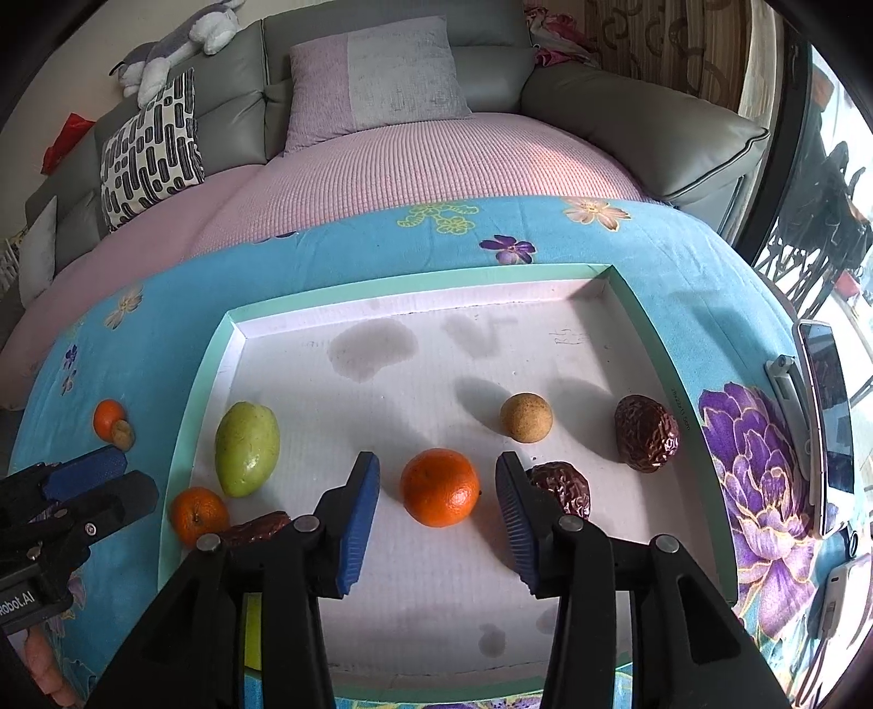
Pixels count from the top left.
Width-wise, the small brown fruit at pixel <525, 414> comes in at 0.027 meters.
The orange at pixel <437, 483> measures 0.035 meters across.
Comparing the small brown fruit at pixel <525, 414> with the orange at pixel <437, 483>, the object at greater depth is the small brown fruit.
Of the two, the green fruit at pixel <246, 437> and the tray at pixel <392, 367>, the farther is the tray.
